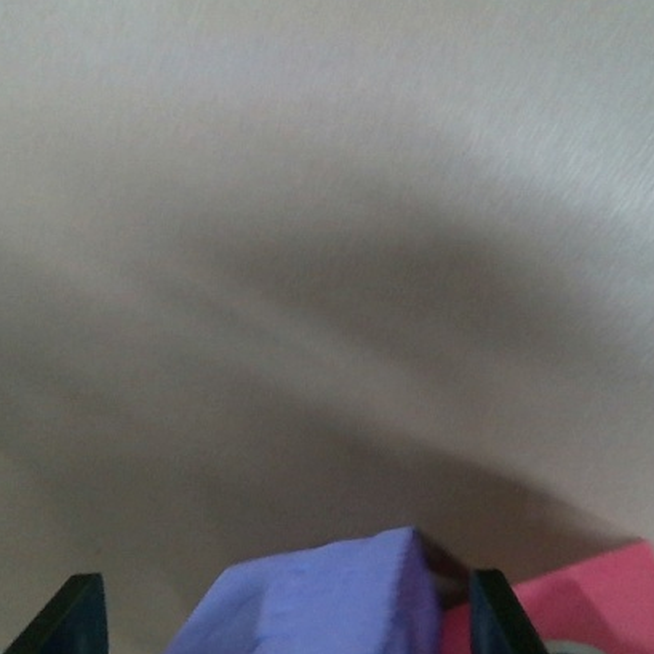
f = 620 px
Q: Someone who gets it wrong says the red-pink block near (611,602) is on which side of the gripper in the camera view, right or left?
A: Left.
Q: If a push sent the red-pink block near (611,602) sliding away from the purple block near (314,642), which direction would it head from the camera's viewpoint, right or left?
A: Right.
